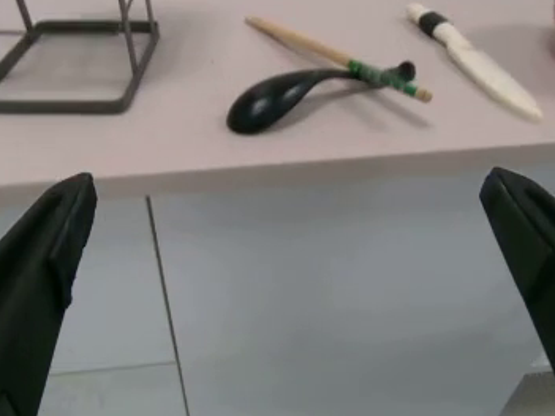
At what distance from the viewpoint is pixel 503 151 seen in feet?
1.161

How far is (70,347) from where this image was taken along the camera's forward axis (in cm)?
44.6

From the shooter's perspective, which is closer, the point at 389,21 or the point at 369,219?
the point at 369,219

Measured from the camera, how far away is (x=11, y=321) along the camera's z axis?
0.266 ft

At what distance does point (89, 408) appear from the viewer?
1.698 ft

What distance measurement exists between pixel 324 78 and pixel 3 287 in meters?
0.317

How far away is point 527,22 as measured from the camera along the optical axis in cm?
53.4

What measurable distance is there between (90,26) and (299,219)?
28.8 cm

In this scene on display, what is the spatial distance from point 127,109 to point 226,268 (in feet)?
0.465

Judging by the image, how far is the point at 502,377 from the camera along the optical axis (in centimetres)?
59.4

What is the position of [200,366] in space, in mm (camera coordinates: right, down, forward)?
(-75, 152, 491)

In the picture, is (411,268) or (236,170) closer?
(236,170)

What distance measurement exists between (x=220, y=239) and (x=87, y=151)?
0.112m

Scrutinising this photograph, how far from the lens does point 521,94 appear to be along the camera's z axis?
394mm

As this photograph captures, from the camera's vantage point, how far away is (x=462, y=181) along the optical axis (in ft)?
1.240

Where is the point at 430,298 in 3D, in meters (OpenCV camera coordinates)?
(0.139, 0.082, 0.472)

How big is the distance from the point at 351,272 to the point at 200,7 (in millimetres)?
331

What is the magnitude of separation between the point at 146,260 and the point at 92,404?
22.2 cm

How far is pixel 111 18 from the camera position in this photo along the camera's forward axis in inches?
20.78

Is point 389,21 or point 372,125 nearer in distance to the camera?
point 372,125

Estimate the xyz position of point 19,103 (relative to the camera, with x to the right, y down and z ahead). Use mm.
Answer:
(-190, -77, 373)
